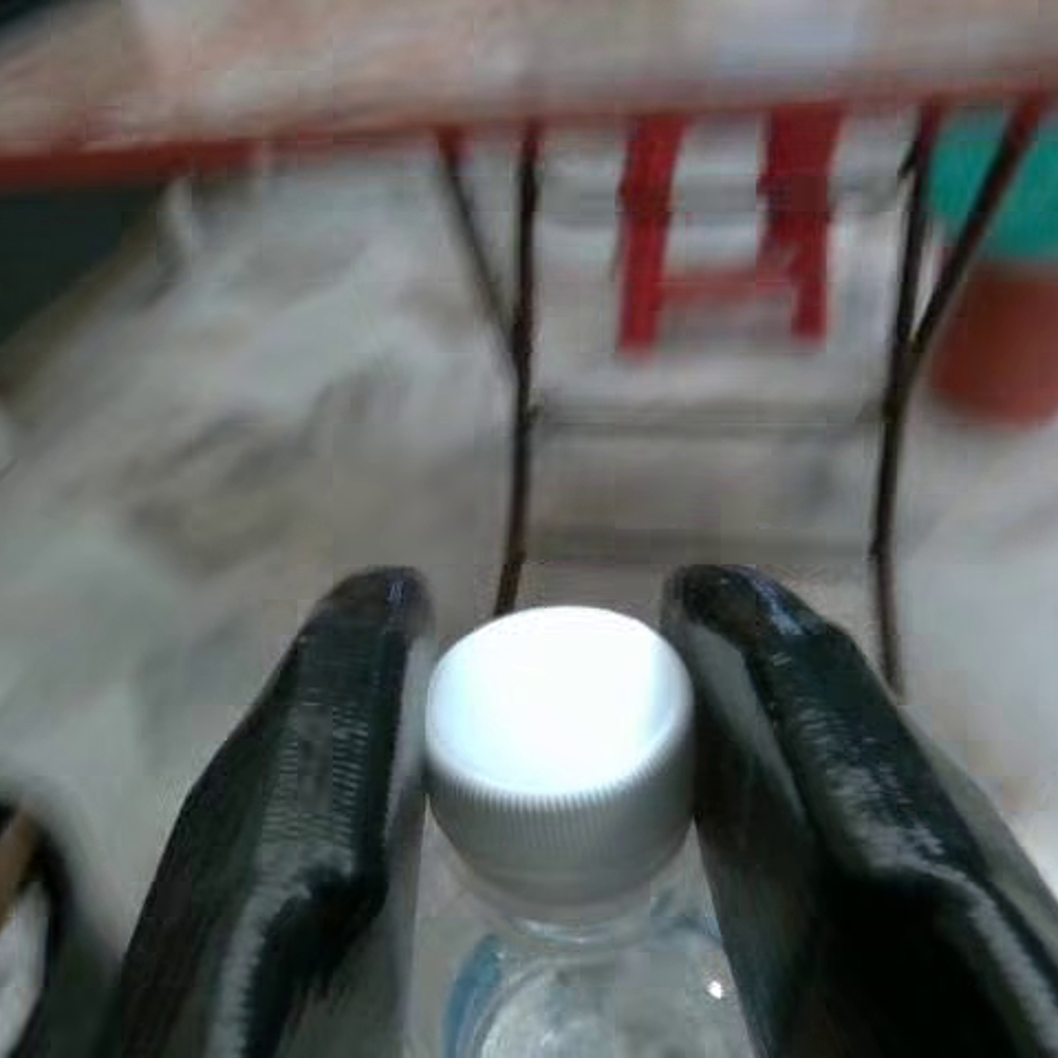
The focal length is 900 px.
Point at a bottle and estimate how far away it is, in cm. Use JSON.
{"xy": [594, 677], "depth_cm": 8.7}
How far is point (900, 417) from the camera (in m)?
0.84
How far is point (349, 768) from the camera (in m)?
0.06
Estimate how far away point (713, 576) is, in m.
0.09
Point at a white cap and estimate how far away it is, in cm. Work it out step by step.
Pixel: (558, 761)
Edge pixels: (558, 607), (558, 904)
Size in the image = 904 - 607 = 297 px
Actual size ≈ 2.9 cm
Distance = focal length × actual size / size in the image = 900 × 2.9 / 297 = 8.8 cm
